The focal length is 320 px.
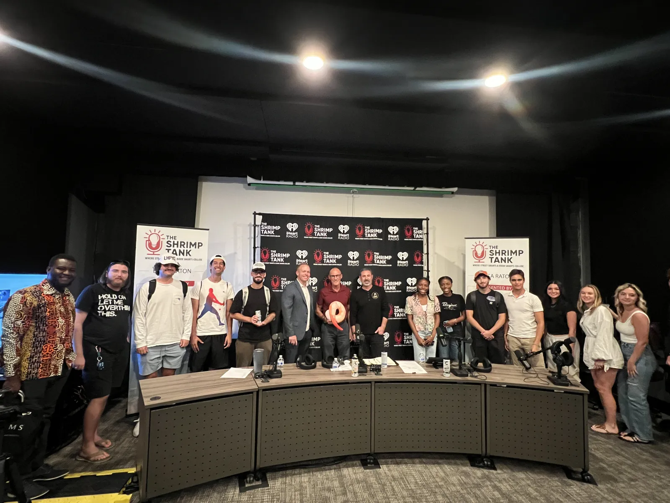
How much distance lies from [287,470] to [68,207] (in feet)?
13.1

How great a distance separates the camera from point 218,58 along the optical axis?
253 centimetres

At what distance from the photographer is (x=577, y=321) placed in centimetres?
468

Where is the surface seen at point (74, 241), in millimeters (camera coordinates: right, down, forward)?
(-3329, -126, 4074)

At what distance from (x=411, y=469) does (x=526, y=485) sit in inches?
34.1

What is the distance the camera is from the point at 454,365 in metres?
3.04

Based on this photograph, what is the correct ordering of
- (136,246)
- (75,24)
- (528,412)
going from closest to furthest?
(75,24) < (528,412) < (136,246)

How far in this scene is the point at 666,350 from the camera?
345 cm

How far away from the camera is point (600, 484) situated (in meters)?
2.50

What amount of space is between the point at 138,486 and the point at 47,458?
3.90 ft

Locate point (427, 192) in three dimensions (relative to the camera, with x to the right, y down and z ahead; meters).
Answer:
(1.56, -1.00, 5.37)

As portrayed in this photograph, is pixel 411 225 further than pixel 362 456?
Yes

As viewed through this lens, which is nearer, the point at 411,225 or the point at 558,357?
the point at 558,357

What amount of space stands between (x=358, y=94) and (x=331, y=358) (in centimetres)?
252

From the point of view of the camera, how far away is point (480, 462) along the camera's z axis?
269 cm

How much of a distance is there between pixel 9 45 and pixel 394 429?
4220mm

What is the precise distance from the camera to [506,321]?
169 inches

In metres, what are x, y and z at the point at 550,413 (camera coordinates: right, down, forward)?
(1.75, 1.32, 2.60)

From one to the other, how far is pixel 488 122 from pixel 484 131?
25 cm

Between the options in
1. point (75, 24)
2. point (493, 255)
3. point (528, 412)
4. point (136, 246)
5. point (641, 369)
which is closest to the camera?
point (75, 24)

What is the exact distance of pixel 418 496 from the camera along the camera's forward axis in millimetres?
2311

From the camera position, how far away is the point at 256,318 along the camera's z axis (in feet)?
12.5
